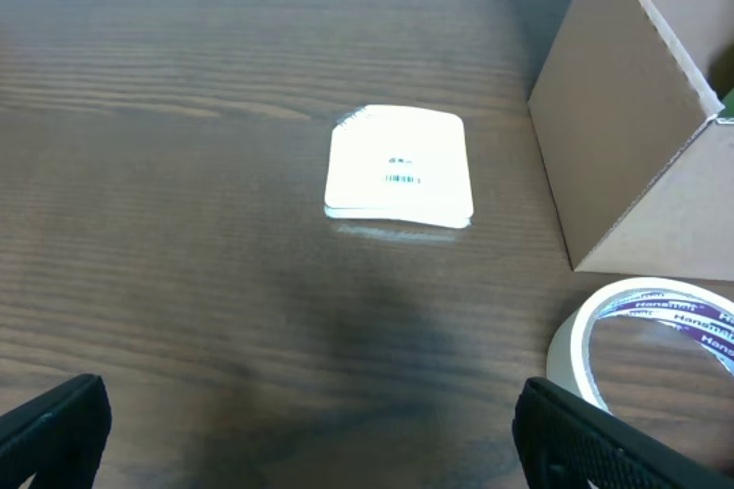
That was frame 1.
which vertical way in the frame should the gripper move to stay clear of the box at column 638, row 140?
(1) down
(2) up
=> 1
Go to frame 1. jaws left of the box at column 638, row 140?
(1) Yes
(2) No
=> 1
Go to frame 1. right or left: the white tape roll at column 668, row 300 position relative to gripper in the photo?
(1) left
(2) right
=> 2
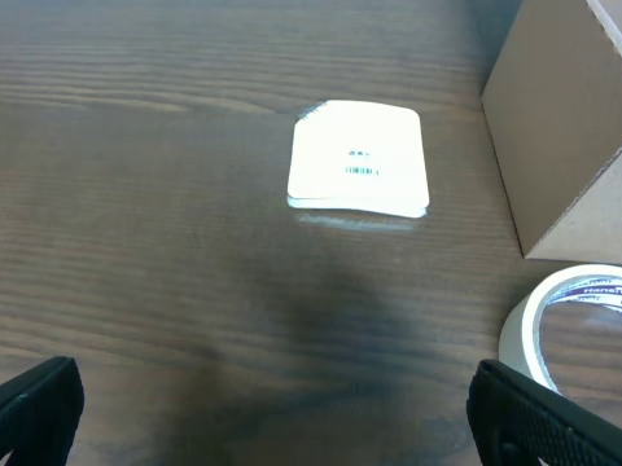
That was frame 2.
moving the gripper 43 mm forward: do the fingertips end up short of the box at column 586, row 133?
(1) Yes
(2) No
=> 1
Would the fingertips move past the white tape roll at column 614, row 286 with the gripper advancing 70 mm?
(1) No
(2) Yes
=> 1
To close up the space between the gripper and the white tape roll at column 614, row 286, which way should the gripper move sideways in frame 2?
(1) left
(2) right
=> 2
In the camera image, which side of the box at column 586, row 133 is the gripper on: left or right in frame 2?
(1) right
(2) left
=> 2
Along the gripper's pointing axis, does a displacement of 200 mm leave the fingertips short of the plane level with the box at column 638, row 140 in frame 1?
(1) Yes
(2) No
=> 2
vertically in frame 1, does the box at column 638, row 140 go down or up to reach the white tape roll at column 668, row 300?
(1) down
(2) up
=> 1
